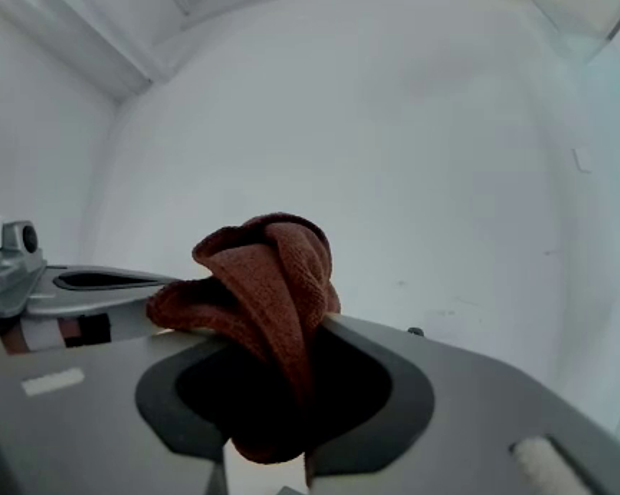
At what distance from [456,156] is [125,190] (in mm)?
1339

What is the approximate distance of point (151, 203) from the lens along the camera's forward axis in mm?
750

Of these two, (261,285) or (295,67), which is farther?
(295,67)

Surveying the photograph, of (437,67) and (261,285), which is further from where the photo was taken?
(437,67)

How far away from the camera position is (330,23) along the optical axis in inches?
25.99

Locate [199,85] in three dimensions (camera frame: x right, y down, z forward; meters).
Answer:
(-0.518, -0.759, 0.768)

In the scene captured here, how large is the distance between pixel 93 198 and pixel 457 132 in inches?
67.35

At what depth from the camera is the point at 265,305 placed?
0.280 feet

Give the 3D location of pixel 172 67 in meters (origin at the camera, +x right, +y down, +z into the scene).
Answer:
(-0.793, -1.024, 0.845)

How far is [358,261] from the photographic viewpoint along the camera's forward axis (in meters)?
0.584

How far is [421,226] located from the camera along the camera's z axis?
55.5cm

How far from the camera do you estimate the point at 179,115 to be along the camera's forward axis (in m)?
0.772

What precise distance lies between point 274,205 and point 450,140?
0.576 m

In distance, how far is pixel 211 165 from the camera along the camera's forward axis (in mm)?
703

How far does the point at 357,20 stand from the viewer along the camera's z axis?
636 mm

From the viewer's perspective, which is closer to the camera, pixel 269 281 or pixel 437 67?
pixel 269 281

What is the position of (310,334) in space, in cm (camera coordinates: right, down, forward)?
(0.0, 3.9, 9.7)

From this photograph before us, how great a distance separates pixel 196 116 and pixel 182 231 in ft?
1.662

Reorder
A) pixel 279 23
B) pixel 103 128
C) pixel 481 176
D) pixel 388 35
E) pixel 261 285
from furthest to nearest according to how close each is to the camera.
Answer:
pixel 103 128, pixel 279 23, pixel 388 35, pixel 481 176, pixel 261 285

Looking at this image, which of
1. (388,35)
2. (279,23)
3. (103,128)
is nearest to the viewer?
(388,35)

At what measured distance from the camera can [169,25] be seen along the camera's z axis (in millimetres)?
974

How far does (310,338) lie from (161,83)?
1.472 metres

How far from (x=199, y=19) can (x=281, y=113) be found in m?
1.286
